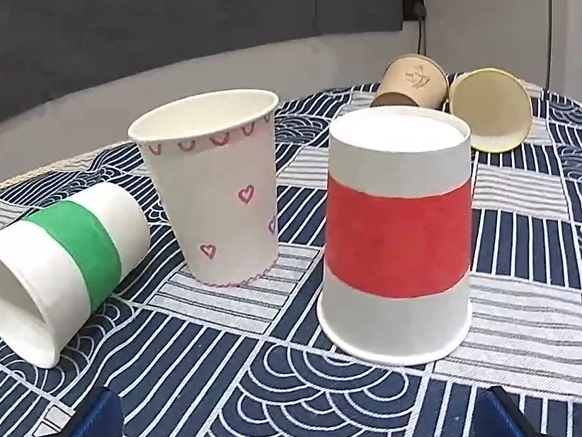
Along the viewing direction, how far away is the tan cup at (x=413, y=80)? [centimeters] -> I'd say 35.6 cm.
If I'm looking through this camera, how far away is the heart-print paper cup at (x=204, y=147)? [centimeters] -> Roughly 17.8 cm from the viewpoint.
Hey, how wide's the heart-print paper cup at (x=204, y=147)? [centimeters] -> Somewhere near 5.8 cm.
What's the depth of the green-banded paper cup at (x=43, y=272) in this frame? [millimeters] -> The green-banded paper cup at (x=43, y=272) sits about 166 mm away.
